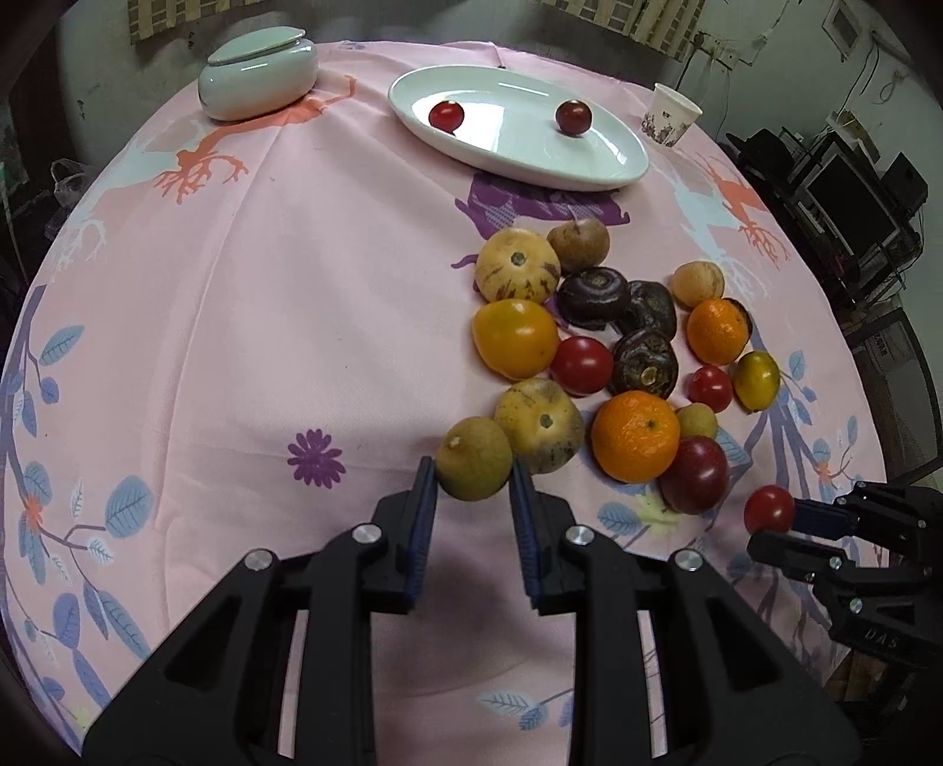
<question>Need to know the nearer one: the small brown-green round fruit or the paper cup.</question>
<answer>The small brown-green round fruit</answer>
<question>Would you mind estimating how wide the small brown-green round fruit is?</question>
<answer>26 mm</answer>
<question>Estimate the real-world distance between the small brown-green round fruit at x=475, y=458 and the paper cup at x=671, y=115.</question>
<answer>484 mm</answer>
<question>Compute the depth of the white oval plate in camera coordinates.</question>
<answer>302 mm</answer>
